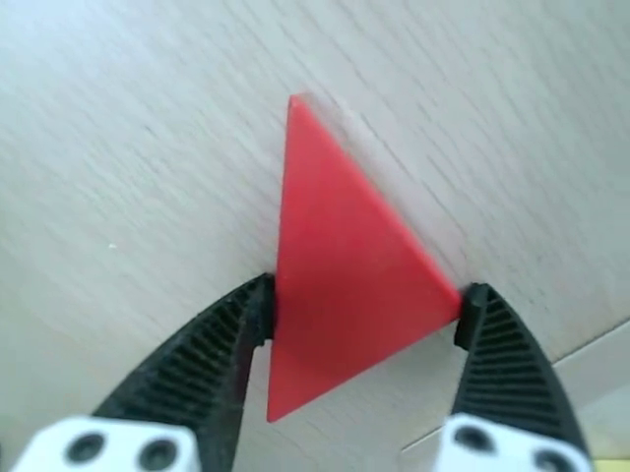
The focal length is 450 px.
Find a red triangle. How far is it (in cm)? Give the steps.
Pixel: (361, 292)
Endpoints: (279, 258), (437, 268)
Size in pixels = sqrt((437 - 279)**2 + (268 - 258)**2) = 158 px
Physical size ~ 4.0 cm
Distance = focal length * physical size / size in pixels = 450 * 4.0 / 158 = 11.4 cm
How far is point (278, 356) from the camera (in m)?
0.127
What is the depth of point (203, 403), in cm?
8.5
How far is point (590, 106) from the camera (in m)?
0.096
